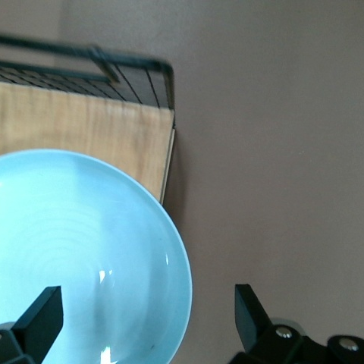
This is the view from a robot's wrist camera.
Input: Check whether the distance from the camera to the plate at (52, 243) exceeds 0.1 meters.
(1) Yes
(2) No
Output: 1
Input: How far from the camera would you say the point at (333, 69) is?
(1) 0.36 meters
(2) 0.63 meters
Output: 1
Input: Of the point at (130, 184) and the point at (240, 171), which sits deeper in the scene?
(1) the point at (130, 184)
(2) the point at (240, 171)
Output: 2
